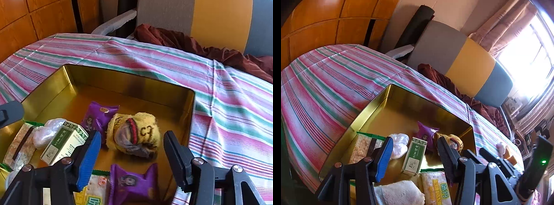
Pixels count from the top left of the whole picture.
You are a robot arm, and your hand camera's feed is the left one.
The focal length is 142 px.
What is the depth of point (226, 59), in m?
0.35
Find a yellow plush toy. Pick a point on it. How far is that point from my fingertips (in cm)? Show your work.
Where the fingertips would meet: at (132, 134), depth: about 12.9 cm
Yellow plush toy: at (139, 135), depth: about 15.7 cm
Forward = object depth - fingertip depth = 15.7 - 12.9 = 2.8 cm
Right of the fingertips: about 0.8 cm
Down from the fingertips: about 0.8 cm
Distance = sqrt(forward^2 + right^2 + down^2) = sqrt(2.8^2 + 0.8^2 + 0.8^2) = 3.0 cm
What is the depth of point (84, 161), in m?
0.08
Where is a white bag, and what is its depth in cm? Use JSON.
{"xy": [47, 131], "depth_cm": 17.5}
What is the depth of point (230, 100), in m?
0.24
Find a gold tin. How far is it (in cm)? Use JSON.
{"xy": [128, 75], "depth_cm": 23.8}
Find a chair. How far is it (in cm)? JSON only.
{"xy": [221, 11], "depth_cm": 58.8}
